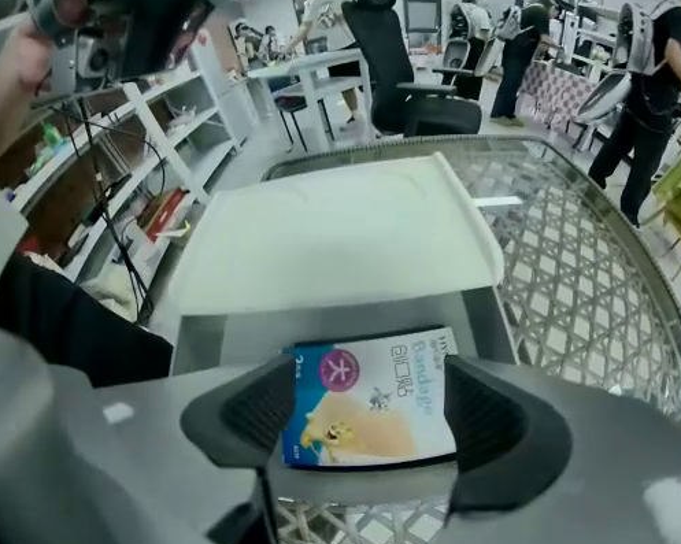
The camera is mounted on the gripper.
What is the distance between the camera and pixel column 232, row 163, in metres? 2.0 metres
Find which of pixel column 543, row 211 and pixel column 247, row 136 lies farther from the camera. Pixel column 247, row 136
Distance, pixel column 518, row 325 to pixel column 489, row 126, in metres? 2.5 metres
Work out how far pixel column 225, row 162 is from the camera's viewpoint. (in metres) 2.1 metres
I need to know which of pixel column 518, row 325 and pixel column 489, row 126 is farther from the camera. Pixel column 489, row 126
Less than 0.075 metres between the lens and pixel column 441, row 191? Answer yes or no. No
